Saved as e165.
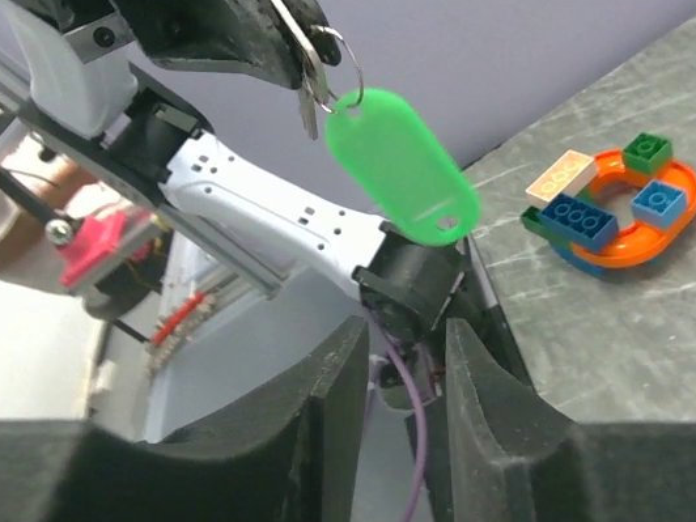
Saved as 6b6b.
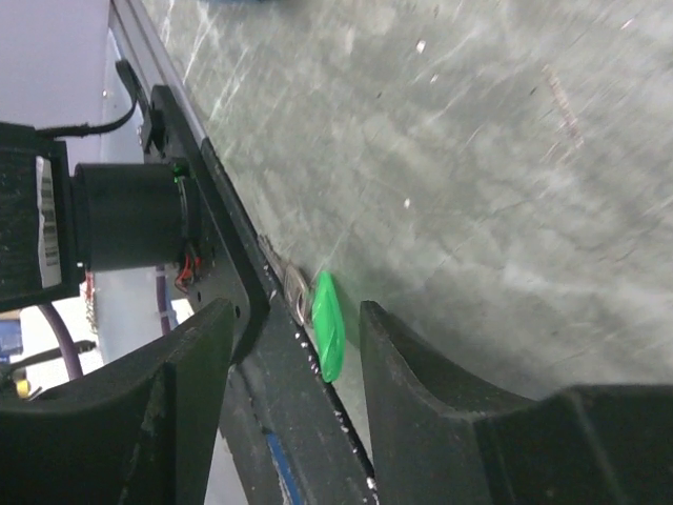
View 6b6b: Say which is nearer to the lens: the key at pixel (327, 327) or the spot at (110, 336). the key at pixel (327, 327)
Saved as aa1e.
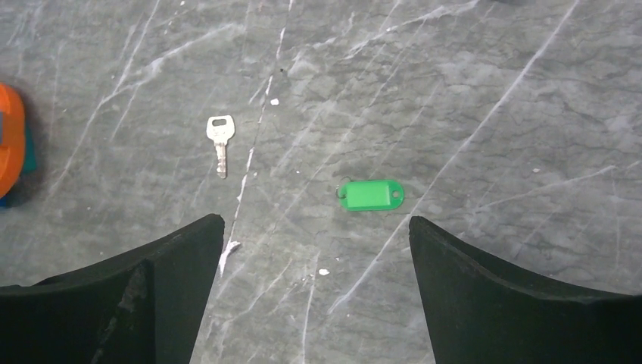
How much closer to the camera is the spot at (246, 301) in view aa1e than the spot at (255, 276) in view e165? 21.5 in
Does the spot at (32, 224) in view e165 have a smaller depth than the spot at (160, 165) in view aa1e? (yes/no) no
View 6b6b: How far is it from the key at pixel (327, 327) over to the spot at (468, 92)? approximately 3.5 in
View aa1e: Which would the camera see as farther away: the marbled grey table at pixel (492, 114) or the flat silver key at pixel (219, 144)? the flat silver key
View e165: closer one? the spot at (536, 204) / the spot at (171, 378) the spot at (536, 204)
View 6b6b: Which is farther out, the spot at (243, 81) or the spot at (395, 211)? the spot at (243, 81)
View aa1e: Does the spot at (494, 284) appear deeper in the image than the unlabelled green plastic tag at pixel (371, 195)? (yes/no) no
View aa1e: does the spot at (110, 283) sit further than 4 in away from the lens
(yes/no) no
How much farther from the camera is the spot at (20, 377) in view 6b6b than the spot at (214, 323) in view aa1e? 73.6 in
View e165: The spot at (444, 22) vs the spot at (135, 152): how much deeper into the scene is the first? approximately 5.4 in
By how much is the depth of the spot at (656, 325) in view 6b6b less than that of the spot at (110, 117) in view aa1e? 8.5 in
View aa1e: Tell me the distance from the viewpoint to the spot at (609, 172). approximately 8.6 in
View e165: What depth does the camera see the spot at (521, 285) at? approximately 21.6 in
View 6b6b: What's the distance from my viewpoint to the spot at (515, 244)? approximately 4.4 in
